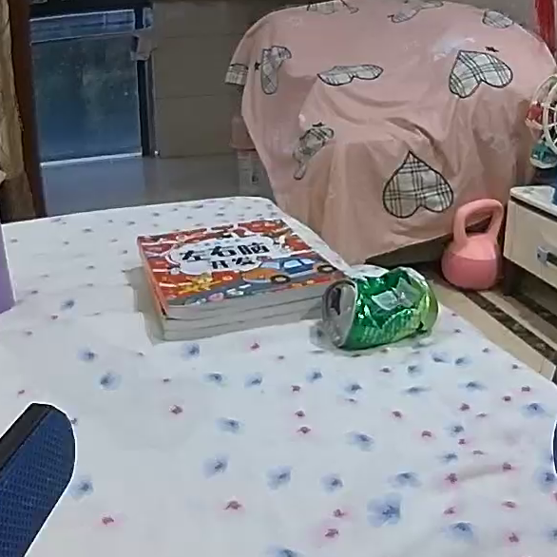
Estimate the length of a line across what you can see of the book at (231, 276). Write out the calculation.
Real size: about 16.8 cm
Opposite edges: (151, 290), (330, 261)
Apparent size = sqrt((330 - 151)^2 + (290 - 261)^2) = 181 px
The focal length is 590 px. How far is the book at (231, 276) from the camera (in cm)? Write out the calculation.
Depth = focal length * real size / apparent size = 590 * 16.8 / 181 = 54.8 cm
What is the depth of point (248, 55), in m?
2.285
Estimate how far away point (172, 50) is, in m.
3.639
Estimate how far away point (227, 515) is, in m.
0.280
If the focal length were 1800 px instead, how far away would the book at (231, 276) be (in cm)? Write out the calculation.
Depth = focal length * real size / apparent size = 1800 * 16.8 / 181 = 167.1 cm
